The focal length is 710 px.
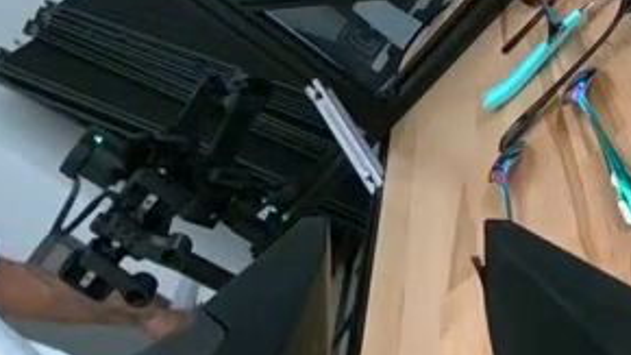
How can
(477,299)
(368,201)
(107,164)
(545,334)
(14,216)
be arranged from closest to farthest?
(545,334) → (477,299) → (368,201) → (107,164) → (14,216)

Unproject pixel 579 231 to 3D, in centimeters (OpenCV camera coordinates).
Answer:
(15.1, 3.1, 40.0)

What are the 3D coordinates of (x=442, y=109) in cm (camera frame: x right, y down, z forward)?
(13.1, -7.0, 71.5)

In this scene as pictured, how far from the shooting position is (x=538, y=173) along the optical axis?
478mm

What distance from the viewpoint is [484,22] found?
0.744m

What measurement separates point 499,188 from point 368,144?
339 mm

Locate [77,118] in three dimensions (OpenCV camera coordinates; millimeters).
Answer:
(-1050, -264, 3156)

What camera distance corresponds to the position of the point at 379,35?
2.181 m

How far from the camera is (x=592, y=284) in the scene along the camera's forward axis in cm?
8.0

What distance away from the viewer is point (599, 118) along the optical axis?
0.449 m

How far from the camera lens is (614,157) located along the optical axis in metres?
0.403

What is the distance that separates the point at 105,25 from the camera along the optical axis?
123.06 inches

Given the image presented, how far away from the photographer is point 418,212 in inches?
24.42

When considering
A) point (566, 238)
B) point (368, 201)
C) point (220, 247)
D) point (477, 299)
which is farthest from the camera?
point (220, 247)

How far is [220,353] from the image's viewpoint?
66 mm

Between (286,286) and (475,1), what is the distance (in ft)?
2.406

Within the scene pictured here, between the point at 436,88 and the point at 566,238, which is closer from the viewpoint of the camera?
the point at 566,238

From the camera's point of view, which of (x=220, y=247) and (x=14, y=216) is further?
(x=14, y=216)

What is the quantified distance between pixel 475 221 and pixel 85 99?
2.836 meters

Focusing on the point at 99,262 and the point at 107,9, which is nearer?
the point at 99,262

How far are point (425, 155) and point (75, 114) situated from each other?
8.906 ft

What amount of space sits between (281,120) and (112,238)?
233.1 centimetres

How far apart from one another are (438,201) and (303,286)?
52.4cm
